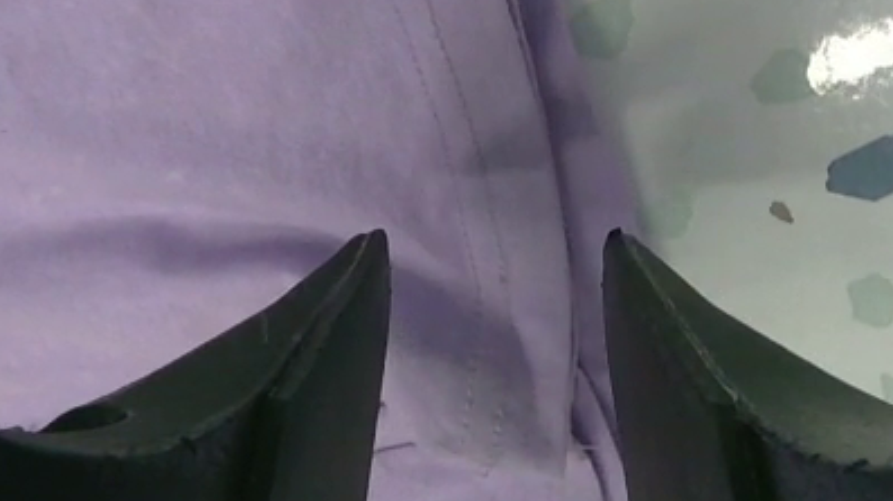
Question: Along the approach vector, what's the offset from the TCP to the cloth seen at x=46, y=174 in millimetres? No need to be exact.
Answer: 33

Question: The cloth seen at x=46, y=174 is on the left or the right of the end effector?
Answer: left

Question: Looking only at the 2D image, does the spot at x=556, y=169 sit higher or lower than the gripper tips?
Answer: higher

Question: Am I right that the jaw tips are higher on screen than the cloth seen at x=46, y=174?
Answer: no

